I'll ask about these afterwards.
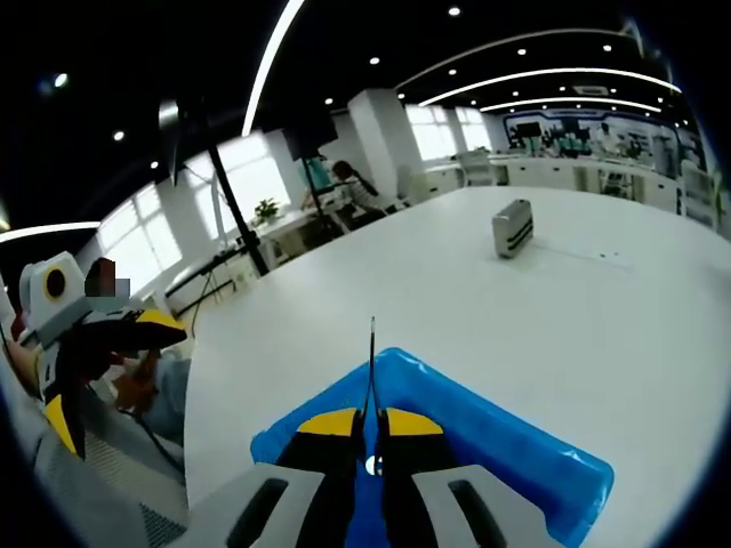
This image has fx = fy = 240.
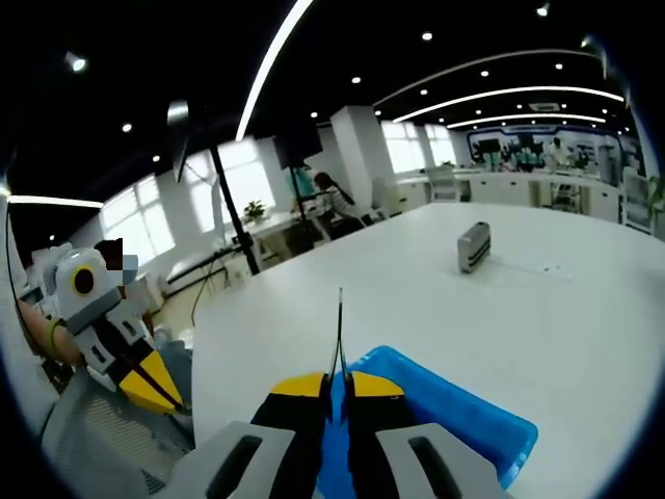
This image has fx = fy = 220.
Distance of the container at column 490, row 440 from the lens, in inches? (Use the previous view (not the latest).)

approximately 4.0 in

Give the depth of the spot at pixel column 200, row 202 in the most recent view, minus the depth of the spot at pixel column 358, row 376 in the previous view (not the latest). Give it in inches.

126.4 in

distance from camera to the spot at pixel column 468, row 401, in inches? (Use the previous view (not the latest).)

approximately 4.3 in

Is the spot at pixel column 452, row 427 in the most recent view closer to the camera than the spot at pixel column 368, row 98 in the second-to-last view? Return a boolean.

true

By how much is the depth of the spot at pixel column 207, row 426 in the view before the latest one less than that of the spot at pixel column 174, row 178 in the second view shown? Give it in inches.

111.5 in

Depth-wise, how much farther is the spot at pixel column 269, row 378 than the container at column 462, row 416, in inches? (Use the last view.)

approximately 5.3 in

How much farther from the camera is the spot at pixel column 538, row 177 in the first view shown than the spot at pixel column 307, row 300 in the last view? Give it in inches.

48.8 in

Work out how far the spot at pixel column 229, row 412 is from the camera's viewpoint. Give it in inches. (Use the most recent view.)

approximately 8.0 in

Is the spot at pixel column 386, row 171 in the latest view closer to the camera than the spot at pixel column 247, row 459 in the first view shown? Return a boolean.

false

